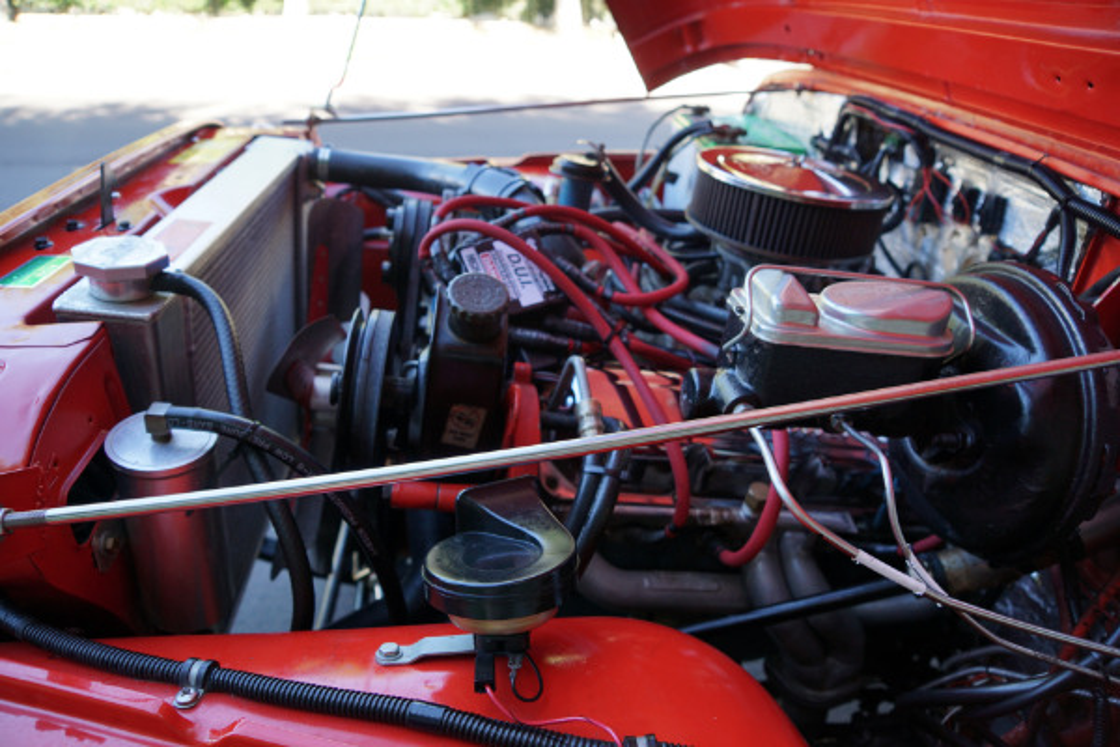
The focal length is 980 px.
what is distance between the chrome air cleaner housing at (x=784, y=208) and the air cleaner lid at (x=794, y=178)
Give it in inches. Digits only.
2.7
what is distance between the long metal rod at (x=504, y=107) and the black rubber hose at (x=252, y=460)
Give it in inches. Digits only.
28.0
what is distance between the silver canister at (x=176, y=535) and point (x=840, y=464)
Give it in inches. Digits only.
22.5
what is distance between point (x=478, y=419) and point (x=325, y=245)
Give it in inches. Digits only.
19.9
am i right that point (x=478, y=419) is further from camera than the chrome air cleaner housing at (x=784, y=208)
No
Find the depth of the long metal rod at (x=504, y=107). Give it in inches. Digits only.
51.2
